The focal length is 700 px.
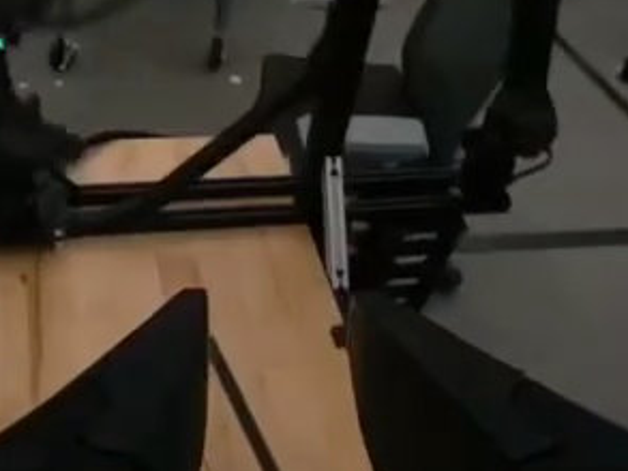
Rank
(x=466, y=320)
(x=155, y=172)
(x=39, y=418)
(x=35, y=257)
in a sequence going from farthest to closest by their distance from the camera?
1. (x=466, y=320)
2. (x=155, y=172)
3. (x=35, y=257)
4. (x=39, y=418)

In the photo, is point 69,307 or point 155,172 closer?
point 69,307

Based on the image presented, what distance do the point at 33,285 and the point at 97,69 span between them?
6.653ft

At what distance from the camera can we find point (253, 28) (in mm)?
2997

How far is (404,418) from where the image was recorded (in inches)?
3.36

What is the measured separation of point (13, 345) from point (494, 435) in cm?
70.6

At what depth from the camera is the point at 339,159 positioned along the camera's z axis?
2.689 ft

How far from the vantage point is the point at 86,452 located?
0.058 m

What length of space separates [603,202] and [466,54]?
4.154ft

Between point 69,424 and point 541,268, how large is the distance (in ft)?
7.665

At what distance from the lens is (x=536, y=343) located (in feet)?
6.735

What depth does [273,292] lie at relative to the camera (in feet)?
2.640

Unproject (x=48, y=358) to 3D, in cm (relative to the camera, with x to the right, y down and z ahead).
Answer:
(-27.0, 12.6, 68.2)

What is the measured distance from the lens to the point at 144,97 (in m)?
2.496

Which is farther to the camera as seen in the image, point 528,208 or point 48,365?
point 528,208

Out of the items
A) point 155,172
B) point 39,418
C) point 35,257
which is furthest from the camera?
point 155,172

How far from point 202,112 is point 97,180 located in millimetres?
1662

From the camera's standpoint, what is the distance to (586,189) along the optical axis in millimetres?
2633

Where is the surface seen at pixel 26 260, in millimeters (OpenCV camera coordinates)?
(-330, 29, 764)

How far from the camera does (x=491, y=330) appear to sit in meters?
2.050

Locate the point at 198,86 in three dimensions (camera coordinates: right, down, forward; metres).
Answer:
(-0.446, -0.570, 2.603)

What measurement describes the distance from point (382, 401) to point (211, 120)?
2.436m

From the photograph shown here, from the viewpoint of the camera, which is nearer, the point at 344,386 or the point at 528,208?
the point at 344,386
